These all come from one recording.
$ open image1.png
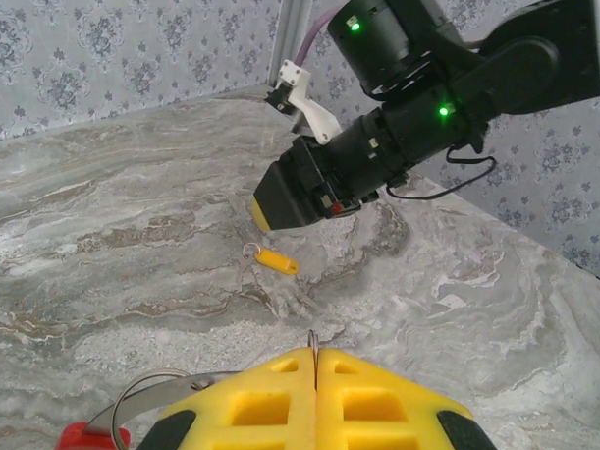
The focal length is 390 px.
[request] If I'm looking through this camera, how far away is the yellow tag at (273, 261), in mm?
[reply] Roughly 409 mm.
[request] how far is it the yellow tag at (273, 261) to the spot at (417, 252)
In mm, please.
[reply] Straight line: 190 mm.
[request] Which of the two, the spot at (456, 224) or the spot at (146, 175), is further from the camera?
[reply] Farther: the spot at (456, 224)
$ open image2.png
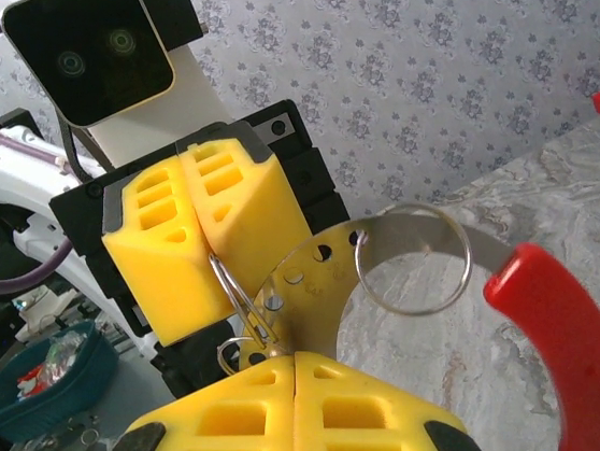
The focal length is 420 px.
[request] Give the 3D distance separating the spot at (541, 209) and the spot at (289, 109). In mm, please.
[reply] Straight line: 480 mm.
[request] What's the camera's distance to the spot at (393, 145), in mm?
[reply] Somewhere near 708 mm.
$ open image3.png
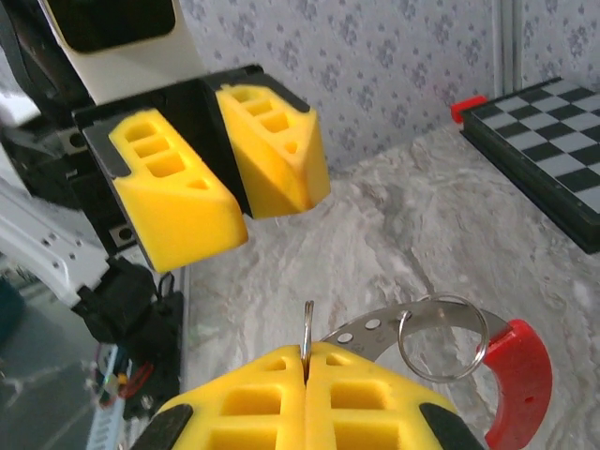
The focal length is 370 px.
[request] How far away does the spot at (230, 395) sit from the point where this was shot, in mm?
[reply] Depth: 70 mm.
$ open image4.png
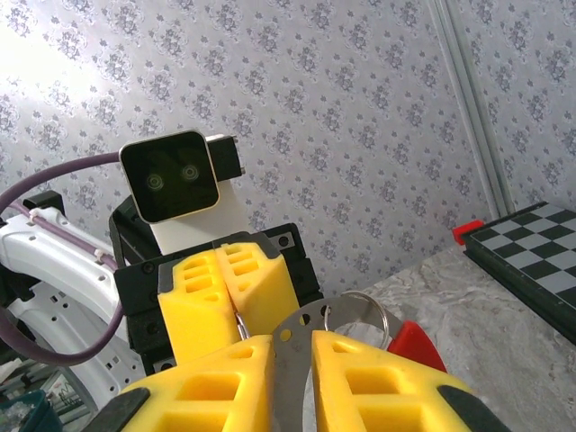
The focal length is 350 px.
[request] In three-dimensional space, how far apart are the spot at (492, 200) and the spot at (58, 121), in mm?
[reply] Estimated: 947 mm.
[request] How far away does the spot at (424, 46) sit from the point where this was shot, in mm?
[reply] Around 737 mm.
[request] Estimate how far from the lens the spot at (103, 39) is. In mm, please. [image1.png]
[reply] Looks like 518 mm.
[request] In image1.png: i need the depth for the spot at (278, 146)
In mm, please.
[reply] Roughly 598 mm from the viewpoint.
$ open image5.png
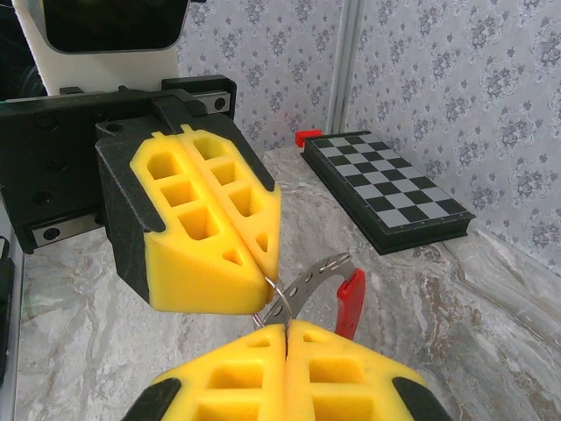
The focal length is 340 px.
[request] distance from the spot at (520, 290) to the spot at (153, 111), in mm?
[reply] Close to 568 mm.
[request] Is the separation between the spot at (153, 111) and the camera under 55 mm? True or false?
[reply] false
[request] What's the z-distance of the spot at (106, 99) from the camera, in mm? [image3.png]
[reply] Its depth is about 146 mm.
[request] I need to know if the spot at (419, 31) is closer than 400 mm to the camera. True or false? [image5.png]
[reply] false
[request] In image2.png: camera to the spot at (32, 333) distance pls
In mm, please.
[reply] I'd estimate 1222 mm.
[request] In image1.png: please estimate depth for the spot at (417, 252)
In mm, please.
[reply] Roughly 480 mm from the viewpoint.
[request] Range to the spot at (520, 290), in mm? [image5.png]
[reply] It's about 500 mm away.
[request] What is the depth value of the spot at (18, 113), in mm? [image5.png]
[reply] Depth: 102 mm.
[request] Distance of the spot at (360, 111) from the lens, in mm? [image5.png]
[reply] Somewhere near 867 mm.
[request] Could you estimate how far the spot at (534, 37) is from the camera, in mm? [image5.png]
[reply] Close to 503 mm.
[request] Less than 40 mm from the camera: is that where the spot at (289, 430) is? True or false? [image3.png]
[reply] false
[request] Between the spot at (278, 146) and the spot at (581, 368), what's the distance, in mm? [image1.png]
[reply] Just about 474 mm.
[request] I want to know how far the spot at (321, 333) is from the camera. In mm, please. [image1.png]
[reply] Maybe 360 mm.
